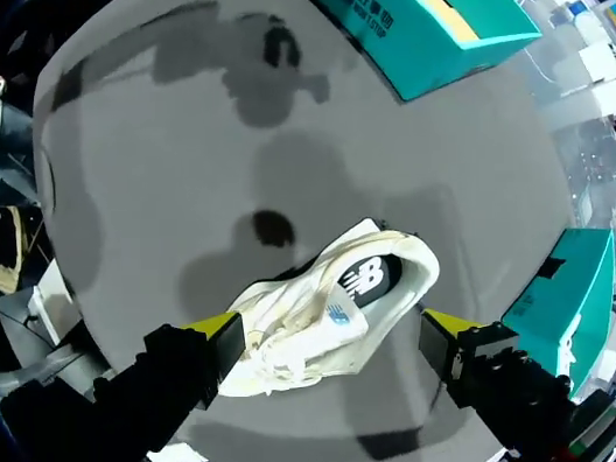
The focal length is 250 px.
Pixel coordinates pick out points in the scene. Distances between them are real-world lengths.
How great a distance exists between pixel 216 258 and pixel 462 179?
0.352 meters

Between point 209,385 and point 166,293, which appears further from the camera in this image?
point 166,293

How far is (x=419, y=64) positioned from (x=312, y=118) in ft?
0.493

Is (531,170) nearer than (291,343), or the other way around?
(291,343)

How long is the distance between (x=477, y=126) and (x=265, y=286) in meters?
0.396

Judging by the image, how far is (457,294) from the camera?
0.311 m

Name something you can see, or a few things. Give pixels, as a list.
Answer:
- shoe (327, 307)

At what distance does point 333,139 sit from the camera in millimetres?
290

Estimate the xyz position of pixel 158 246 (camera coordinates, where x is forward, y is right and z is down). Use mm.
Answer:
(277, -194, 21)

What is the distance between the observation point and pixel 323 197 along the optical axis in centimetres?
29.1

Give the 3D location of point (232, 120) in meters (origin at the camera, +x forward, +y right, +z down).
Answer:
(0.279, -0.097, -0.137)

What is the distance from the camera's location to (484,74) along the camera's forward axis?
0.992 ft

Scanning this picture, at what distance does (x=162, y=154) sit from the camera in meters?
0.273

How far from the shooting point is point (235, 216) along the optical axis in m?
0.284

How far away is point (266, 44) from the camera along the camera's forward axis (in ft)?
0.908

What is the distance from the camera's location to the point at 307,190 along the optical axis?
290mm

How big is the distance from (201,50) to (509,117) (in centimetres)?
53.7

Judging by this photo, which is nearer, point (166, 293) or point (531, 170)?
point (166, 293)
